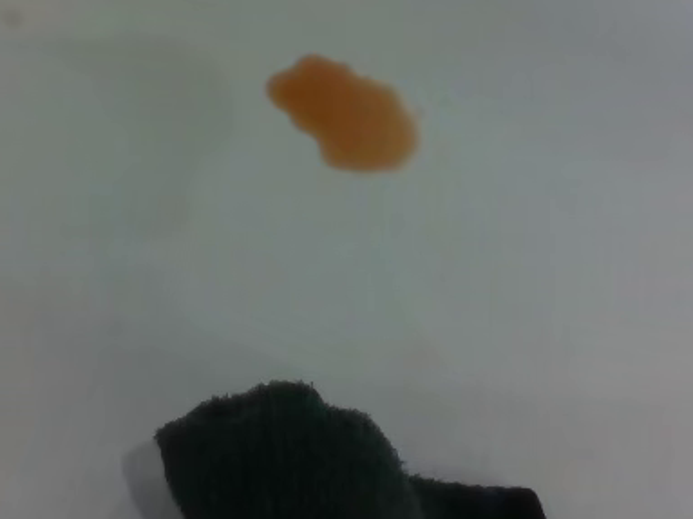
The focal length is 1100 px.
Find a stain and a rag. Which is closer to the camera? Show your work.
Stain: at (344, 113), depth ~ 29.5 cm
Rag: at (348, 503), depth ~ 20.2 cm
Comparison: 20.2 < 29.5
Answer: rag
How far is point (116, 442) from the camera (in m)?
0.231
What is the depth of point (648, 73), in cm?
32.6
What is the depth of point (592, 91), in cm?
31.8
